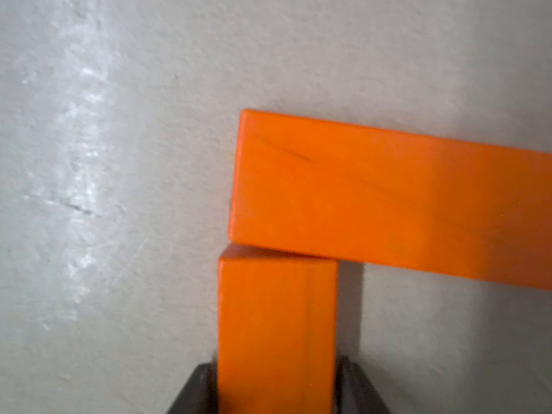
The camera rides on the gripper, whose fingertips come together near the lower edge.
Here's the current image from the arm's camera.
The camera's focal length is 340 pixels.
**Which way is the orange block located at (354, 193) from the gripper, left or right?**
Right, as far as I can tell.

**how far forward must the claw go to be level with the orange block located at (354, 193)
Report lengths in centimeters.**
About 0.7 cm along the axis.

